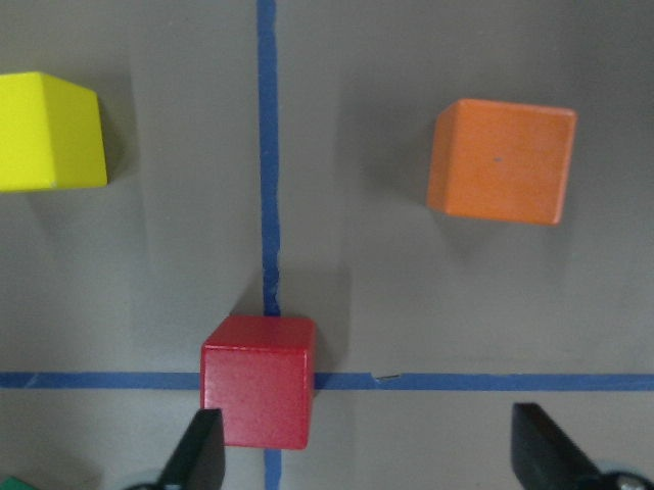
1. Say which is nearer to the lens: the spot at (449, 182) or the spot at (504, 253). Reply in plain English.
Going with the spot at (449, 182).
2. The red block at (257, 380) is how far from the camera in mm? A rough figure will do. Reply in plain English.
Depth: 214 mm.
3. In this picture, how far from the camera is the spot at (103, 35) in mm? A rough figure will do. Reply in plain English.
243 mm.
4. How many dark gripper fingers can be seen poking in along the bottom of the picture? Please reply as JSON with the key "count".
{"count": 2}
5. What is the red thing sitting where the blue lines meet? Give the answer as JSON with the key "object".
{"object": "block"}
6. How much distance separates the camera from the spot at (394, 194) in mm? A rough figure will do. Reply in plain English.
It's 249 mm away.
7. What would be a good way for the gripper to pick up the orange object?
Grip two opposite sides, then lift straight up.
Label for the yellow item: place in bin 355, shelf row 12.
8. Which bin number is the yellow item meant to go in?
Bin 355
